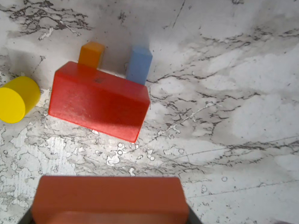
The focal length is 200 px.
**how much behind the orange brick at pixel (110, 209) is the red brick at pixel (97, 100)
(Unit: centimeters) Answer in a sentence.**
The red brick at pixel (97, 100) sits deeper in the scene than the orange brick at pixel (110, 209), by 4.1 cm.

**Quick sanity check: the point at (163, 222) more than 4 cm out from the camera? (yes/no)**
Yes.

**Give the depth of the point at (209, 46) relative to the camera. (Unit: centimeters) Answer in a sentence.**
From the viewpoint of this photo, the point at (209, 46) is 16.9 cm away.

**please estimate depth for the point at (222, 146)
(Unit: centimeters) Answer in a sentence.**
The picture puts the point at (222, 146) at a depth of 20.7 cm.

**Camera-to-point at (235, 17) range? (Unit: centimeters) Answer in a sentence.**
The point at (235, 17) is at a depth of 16.3 cm.

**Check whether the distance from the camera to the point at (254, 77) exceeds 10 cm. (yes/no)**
Yes.

